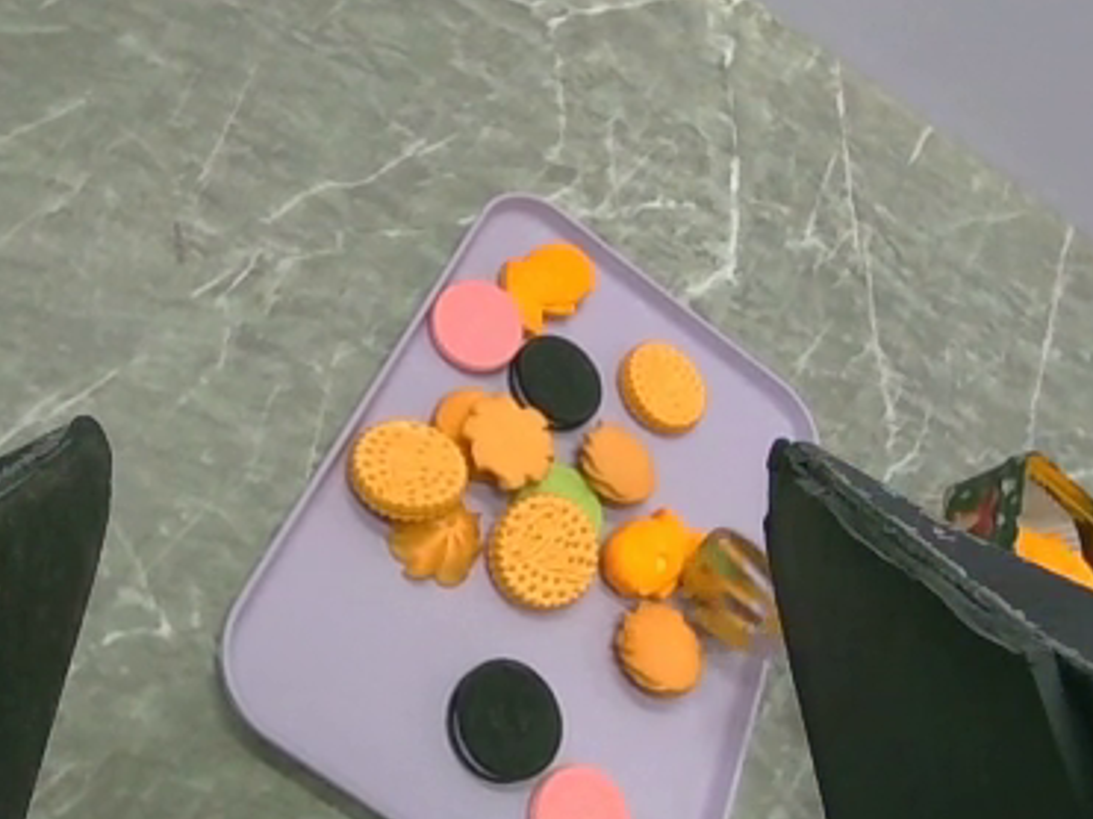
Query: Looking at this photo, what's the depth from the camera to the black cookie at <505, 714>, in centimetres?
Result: 44.5 centimetres
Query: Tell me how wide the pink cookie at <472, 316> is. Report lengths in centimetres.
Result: 4.2 centimetres
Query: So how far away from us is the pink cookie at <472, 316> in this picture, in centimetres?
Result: 53.7 centimetres
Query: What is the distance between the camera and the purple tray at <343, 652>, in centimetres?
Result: 43.8 centimetres
